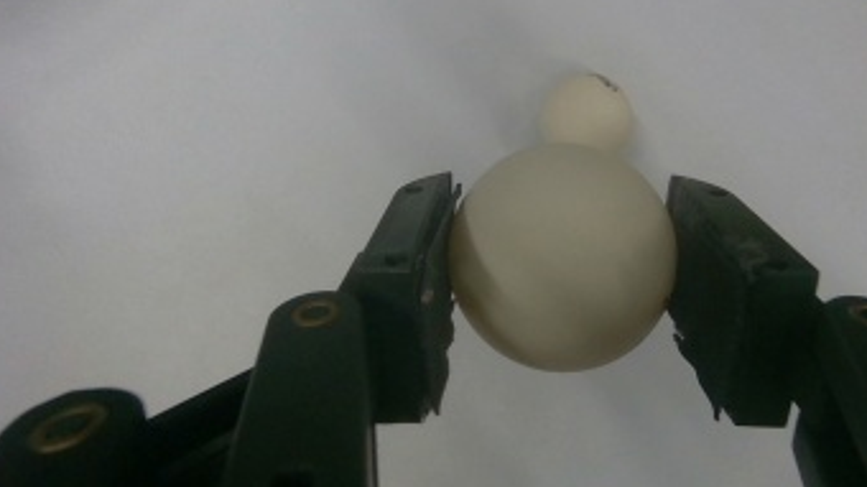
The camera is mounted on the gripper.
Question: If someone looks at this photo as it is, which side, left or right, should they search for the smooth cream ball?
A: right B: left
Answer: A

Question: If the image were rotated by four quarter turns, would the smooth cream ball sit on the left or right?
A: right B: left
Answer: A

